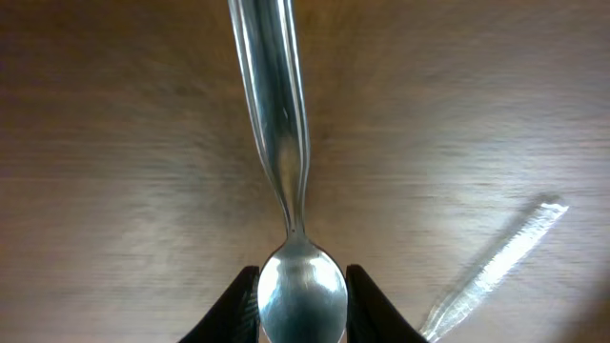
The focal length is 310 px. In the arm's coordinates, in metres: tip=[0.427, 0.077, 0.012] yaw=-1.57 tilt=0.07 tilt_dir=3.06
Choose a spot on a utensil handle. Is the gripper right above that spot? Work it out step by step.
Utensil handle: at (261, 17)
Spot straight below the gripper: (303, 281)
Offset right in the image ≈ -0.011 m
Offset up in the image ≈ 0.072 m
Image right, in the arm's axes = (cos(yaw), sin(yaw)) = (cos(-1.57), sin(-1.57)) = (0.001, -1.000)
Image up, in the arm's axes = (-sin(yaw), cos(yaw)) = (1.000, 0.001)
Move = offset right · image right + offset up · image up = -0.011 · (0.001, -1.000) + 0.072 · (1.000, 0.001) = (0.072, 0.011) m
Target = tip + move = (0.427, 0.077) + (0.072, 0.011) = (0.499, 0.088) m
Distance to move = √(0.072² + 0.011²) = 0.073 m
Lined up (within 0.02 m)? 0.073 ≥ 0.02, so no
